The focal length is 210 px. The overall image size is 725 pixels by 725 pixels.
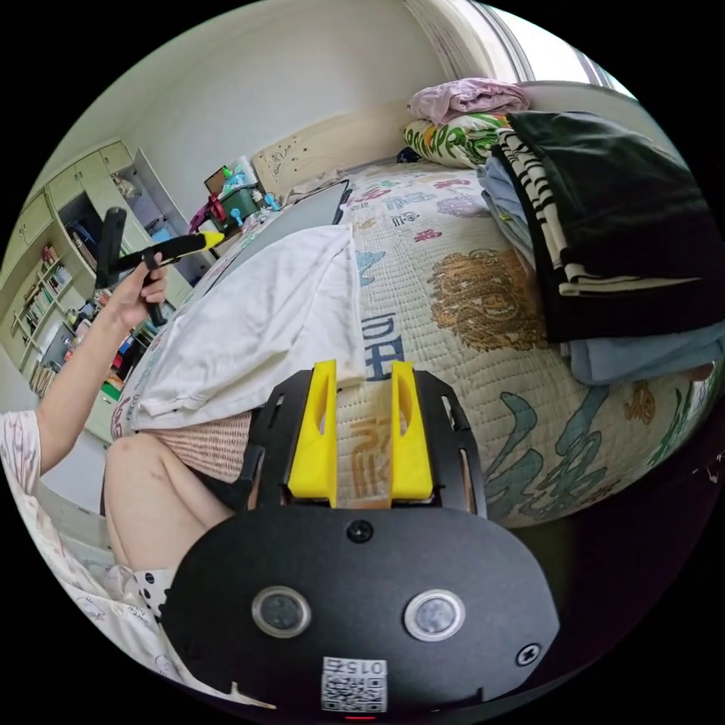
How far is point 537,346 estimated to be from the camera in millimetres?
188

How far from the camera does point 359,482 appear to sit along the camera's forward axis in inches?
7.21

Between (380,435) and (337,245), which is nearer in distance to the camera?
(380,435)

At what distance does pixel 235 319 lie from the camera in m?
0.356

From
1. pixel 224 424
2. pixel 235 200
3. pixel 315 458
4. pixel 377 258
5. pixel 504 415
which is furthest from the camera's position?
pixel 235 200

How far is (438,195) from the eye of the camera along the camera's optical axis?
527mm

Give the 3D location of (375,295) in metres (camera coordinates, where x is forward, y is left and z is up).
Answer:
(0.306, -0.019, 0.114)

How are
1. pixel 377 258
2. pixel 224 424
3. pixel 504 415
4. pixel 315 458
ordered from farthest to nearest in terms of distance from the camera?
pixel 377 258
pixel 224 424
pixel 504 415
pixel 315 458

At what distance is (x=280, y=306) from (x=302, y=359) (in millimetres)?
121

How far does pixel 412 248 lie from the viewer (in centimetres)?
35.5

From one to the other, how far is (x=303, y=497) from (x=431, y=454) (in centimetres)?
4.6

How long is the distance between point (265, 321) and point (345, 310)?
13.0 cm

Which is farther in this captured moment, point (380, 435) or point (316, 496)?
point (380, 435)

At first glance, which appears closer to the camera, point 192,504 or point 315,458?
point 315,458

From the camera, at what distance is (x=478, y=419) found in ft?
0.598

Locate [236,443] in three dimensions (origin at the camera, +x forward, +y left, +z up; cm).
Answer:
(23.0, 15.9, -8.9)

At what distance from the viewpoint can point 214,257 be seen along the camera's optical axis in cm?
212.8

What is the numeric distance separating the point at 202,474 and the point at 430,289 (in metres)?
0.446

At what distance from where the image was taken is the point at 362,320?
0.931 ft

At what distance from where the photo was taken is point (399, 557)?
3.9 cm

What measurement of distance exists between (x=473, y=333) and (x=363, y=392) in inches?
5.61

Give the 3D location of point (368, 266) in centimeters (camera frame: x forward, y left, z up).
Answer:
(35.9, -0.9, 18.9)

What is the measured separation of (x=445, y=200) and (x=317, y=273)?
0.480m
